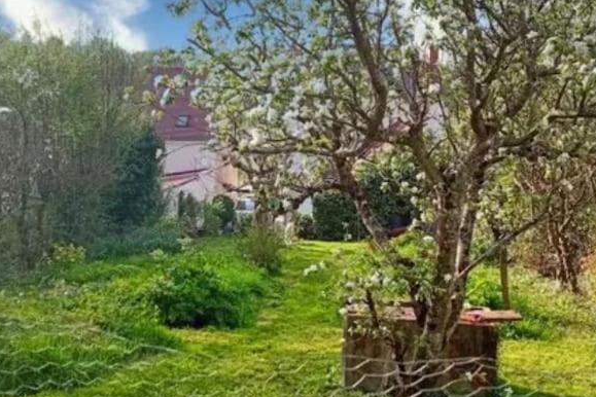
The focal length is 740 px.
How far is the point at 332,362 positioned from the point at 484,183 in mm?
2099

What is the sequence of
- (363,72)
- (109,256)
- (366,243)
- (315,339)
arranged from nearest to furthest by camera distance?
(363,72), (366,243), (315,339), (109,256)

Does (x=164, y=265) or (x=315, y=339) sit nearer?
(x=315, y=339)

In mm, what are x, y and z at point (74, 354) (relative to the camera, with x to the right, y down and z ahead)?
(-1554, 1084, 5214)

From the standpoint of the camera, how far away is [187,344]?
20.0 ft

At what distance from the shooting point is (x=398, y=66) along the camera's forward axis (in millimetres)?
3749

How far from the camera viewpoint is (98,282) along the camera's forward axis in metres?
7.99

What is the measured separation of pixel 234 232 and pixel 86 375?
935 centimetres

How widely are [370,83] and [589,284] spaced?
5.86m

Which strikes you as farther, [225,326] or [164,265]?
[164,265]

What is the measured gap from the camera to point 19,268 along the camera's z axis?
9.33 m

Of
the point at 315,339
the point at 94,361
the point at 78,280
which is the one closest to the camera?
the point at 94,361

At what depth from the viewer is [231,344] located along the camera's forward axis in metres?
6.21

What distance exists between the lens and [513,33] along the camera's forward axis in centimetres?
328

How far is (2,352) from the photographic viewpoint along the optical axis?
4818 mm

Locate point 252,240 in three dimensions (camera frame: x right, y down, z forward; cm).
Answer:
(-62, 57, 1018)

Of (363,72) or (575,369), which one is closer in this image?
(363,72)

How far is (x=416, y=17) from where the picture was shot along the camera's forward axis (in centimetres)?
359

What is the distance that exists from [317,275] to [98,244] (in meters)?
3.12

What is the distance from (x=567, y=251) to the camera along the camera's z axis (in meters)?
8.94

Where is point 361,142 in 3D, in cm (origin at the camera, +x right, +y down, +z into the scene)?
(33, -29, 386)

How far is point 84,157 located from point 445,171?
7621 millimetres

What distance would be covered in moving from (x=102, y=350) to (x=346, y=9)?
129 inches
